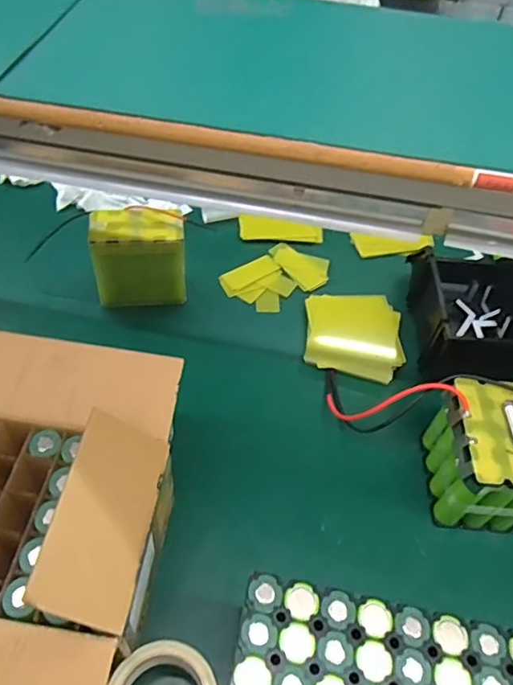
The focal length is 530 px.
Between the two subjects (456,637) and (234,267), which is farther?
(234,267)

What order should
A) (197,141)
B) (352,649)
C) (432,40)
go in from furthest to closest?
(432,40) > (352,649) > (197,141)

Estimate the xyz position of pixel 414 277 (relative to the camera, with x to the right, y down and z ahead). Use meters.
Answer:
(0.272, -0.112, 0.924)

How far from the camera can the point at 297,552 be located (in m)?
0.650

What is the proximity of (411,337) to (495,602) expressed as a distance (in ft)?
1.281

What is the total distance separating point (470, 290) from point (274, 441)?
1.403 feet

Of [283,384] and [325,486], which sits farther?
[283,384]

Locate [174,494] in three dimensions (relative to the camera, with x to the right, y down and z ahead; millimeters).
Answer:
(-101, 188, 657)

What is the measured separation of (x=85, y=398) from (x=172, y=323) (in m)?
0.290

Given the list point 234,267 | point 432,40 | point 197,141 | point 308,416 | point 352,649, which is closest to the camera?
point 197,141

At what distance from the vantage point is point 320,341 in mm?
833

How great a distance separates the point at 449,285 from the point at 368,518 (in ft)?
1.413

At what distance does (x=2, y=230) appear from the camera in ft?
3.073

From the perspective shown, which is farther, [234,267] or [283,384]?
[234,267]

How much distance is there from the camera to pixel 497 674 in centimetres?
46.9

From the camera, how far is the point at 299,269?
922mm

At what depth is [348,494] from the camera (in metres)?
0.706

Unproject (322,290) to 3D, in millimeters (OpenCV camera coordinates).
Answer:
(112, -88, 910)

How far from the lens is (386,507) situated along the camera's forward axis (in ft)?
2.284

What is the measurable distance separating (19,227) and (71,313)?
227 millimetres

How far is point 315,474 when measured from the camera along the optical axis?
71.6cm

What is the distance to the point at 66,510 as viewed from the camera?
0.457 meters

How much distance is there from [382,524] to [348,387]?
201 millimetres
